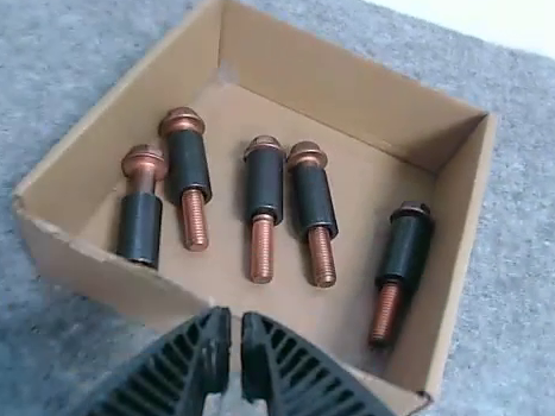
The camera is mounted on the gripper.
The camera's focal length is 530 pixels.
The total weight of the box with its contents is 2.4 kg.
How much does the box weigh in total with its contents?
It weighs 2.4 kg in total.
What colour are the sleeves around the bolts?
The sleeves are black.
Please report the distance between the lens and the surface at (49, 291). Answer in inches. Return JSON.
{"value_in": 8.5}
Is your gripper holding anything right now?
No, my gripper isn't holding anything.
For this image, is the camera closer to the surface at (374, 302) or not, when compared with the surface at (306, 86)? Return JSON.
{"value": true}
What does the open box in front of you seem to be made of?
It seems to be made of cardboard.
